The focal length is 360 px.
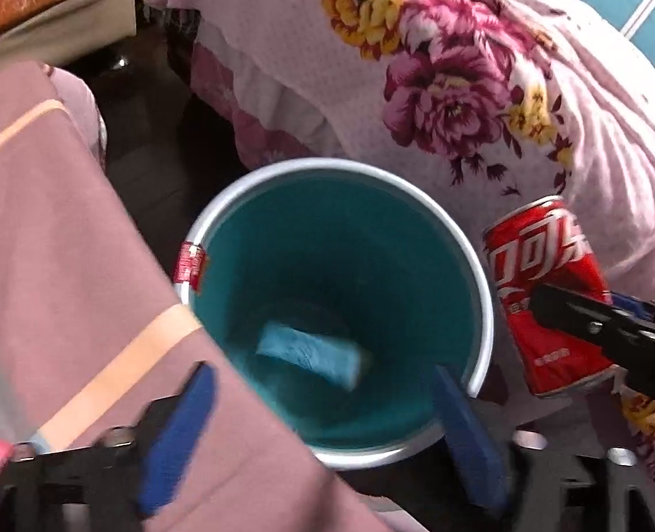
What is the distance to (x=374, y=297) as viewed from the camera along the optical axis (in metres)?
0.401

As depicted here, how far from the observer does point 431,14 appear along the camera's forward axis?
250 millimetres

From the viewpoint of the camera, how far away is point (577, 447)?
32.0cm

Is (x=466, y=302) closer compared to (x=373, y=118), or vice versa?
(x=466, y=302)

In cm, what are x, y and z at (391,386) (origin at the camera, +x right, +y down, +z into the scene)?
(6.8, 12.6, 35.2)

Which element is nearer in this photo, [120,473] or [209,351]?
[120,473]

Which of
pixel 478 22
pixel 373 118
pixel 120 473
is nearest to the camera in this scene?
pixel 120 473

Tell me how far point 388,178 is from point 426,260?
0.082 metres

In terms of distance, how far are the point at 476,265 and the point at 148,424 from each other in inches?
10.34

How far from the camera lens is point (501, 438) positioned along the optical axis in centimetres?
7.5

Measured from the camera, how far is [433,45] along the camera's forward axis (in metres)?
0.255

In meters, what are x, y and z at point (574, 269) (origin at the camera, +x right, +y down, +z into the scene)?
(0.118, 0.001, 0.139)

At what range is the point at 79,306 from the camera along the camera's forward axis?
140 mm

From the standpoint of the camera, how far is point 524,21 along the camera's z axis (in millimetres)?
253

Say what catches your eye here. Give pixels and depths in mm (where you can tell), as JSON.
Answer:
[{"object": "sofa", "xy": [14, 13]}, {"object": "floral cover", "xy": [447, 77], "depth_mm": 265}, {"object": "mauve striped cloth", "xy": [43, 261], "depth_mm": 143}, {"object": "teal bin", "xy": [486, 302], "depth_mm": 260}, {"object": "light-blue milk carton", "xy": [310, 355]}]

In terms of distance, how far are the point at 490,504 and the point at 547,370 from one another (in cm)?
10.1

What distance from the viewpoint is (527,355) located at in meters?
0.146

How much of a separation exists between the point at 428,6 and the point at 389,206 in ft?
0.649
